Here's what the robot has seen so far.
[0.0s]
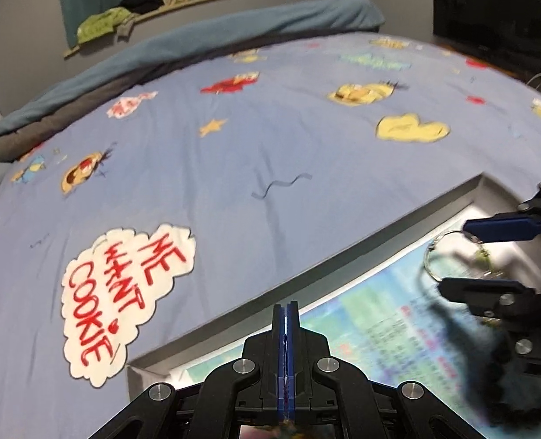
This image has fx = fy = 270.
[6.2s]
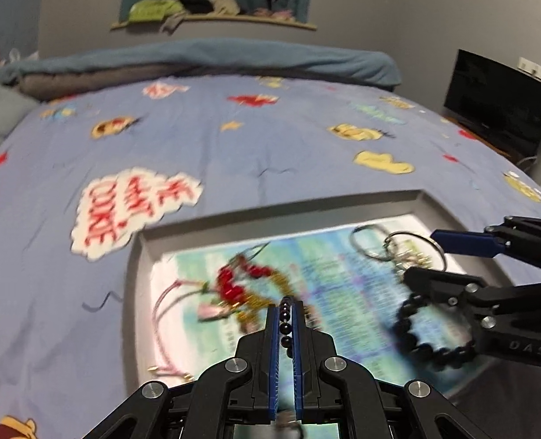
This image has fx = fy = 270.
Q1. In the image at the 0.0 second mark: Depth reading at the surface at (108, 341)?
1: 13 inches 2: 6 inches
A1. 2

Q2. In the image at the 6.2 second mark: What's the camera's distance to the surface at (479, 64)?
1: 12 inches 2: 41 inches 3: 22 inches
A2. 2

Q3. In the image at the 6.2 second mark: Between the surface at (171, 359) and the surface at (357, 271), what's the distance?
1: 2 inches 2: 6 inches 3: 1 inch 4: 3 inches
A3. 2

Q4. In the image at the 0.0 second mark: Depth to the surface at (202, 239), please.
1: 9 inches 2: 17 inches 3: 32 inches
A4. 1

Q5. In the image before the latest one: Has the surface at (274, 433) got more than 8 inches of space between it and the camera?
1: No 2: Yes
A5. 1

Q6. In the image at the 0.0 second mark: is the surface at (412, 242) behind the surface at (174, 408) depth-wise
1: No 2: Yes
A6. 2

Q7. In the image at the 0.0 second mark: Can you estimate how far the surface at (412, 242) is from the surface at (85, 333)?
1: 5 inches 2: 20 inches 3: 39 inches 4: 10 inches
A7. 4

